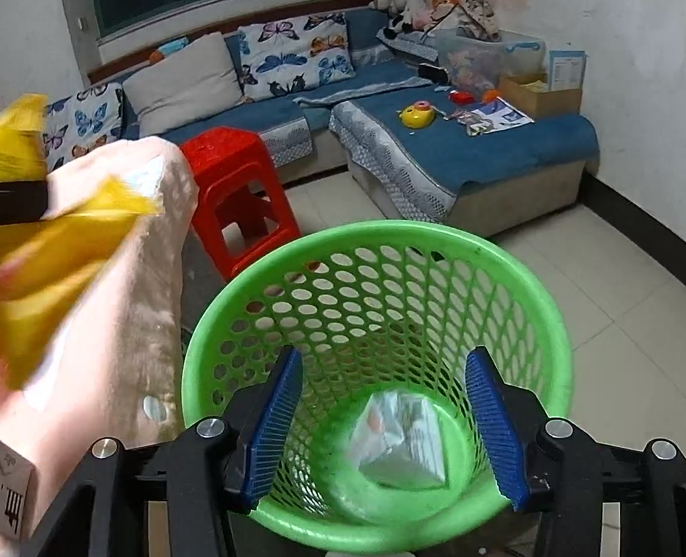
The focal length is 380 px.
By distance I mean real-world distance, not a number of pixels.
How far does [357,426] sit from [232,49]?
200.0 centimetres

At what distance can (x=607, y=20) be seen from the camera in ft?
2.613

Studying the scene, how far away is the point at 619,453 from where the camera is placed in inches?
2.45

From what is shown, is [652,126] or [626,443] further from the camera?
[652,126]

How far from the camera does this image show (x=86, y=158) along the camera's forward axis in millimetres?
544

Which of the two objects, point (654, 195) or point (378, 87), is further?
point (378, 87)

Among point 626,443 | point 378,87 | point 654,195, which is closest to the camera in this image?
point 626,443

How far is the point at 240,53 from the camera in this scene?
5.614 feet

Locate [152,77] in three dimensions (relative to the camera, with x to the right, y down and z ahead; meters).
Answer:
(-1.034, -1.025, 1.593)

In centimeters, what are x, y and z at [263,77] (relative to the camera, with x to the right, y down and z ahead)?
(-43.0, -101.6, 171.4)

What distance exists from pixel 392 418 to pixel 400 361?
7.3 cm

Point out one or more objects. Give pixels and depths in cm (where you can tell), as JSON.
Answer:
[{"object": "pink cloth", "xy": [124, 329], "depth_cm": 26.2}, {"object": "red plastic stool", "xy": [240, 207], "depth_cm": 130.5}, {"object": "basket", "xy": [234, 305], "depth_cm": 30.3}, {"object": "clear plastic wrapper", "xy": [405, 439]}, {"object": "blue sofa", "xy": [442, 152], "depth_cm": 101.1}]

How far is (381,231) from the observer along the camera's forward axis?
1.111 feet

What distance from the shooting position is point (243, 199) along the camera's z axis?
1.281 m

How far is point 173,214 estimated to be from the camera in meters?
0.450

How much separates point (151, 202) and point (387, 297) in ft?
0.982

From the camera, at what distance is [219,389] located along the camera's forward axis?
26.3 centimetres

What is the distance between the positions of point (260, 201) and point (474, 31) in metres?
1.195
